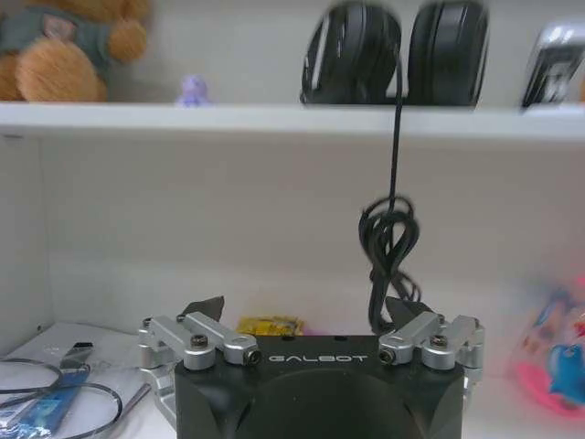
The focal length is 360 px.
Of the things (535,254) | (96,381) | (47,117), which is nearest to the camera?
(47,117)

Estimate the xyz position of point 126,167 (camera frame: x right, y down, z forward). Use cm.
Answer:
(-25.0, -8.4, 55.1)

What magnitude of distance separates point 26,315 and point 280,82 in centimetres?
52.6

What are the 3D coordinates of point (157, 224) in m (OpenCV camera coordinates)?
(-0.206, 0.004, 0.561)

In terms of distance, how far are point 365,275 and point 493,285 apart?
18.1cm

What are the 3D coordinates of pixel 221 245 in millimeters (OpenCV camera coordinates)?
(-104, 36, 554)

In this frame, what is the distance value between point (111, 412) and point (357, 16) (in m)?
0.468

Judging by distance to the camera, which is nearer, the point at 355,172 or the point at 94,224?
the point at 355,172

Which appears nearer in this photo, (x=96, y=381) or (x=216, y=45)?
(x=96, y=381)

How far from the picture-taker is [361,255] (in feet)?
1.736

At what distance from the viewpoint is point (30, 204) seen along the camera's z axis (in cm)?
54.8

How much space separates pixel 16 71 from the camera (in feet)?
1.313

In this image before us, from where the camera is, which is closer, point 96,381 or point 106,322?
point 96,381

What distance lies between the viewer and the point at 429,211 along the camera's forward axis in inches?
19.92

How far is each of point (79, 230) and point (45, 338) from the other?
173mm

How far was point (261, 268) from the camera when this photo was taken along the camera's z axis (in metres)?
0.552

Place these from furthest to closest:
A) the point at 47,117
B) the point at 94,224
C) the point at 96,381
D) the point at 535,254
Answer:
the point at 94,224
the point at 535,254
the point at 96,381
the point at 47,117

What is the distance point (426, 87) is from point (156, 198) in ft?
1.373

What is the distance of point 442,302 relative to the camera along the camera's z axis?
0.525m

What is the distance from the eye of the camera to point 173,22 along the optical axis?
19.95 inches

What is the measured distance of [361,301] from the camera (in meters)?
0.541

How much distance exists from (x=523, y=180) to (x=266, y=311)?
41.2 centimetres

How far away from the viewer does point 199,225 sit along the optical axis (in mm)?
553
